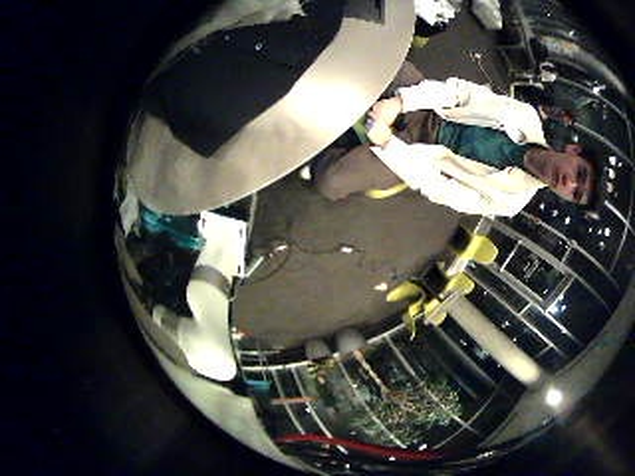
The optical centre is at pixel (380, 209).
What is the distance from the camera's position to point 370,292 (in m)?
1.953

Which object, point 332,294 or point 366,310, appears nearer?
point 332,294

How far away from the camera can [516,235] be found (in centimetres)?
212.5

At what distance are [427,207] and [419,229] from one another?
0.305 metres

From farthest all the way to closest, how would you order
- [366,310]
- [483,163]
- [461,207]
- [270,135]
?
1. [366,310]
2. [461,207]
3. [483,163]
4. [270,135]

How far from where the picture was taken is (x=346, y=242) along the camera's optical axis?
4.470ft

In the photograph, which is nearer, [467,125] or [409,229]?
[467,125]

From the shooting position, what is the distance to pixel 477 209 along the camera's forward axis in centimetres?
52.8

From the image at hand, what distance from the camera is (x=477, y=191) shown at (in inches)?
19.11

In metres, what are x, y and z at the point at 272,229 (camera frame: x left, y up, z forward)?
(0.807, -0.146, 0.956)

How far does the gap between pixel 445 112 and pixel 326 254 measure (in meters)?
1.378

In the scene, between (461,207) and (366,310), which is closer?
(461,207)

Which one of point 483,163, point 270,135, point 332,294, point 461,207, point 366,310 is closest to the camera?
point 270,135

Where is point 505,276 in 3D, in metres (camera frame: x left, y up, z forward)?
(-2.508, -1.357, 2.281)

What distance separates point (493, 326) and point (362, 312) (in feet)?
8.592

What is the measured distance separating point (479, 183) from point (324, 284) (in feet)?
5.427

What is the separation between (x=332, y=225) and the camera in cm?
121.0

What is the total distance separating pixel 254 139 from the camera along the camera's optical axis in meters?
0.189

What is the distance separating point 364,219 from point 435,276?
2207mm

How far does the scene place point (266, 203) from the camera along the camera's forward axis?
0.866 metres

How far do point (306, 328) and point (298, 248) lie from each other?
1.576 m

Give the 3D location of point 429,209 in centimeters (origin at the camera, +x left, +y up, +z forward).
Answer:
(-60.1, 0.4, 178.7)

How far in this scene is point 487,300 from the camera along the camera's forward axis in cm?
278.5
